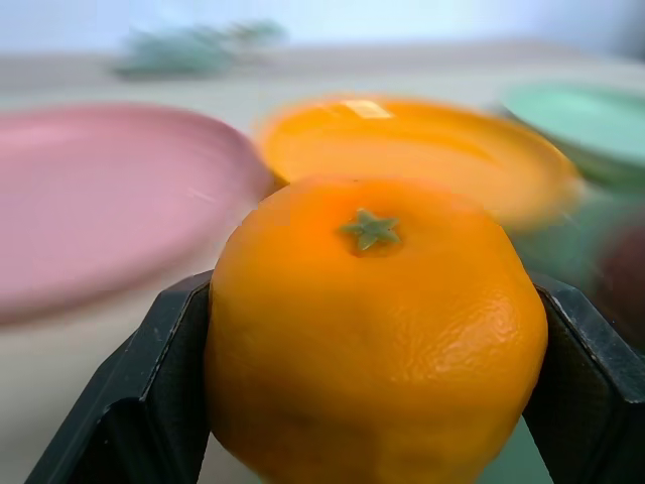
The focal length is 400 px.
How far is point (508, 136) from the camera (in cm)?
29.3
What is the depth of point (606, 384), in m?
0.060
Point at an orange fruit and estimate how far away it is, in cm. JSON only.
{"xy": [379, 362], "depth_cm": 5.9}
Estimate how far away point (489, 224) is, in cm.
8.3
